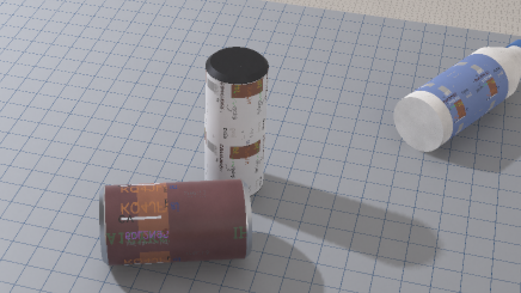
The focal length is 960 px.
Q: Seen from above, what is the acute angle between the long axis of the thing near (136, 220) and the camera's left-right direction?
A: about 7°
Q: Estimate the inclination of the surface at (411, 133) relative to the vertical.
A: about 0°
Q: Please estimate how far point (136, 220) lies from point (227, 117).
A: about 120 mm
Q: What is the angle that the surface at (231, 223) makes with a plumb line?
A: about 38°
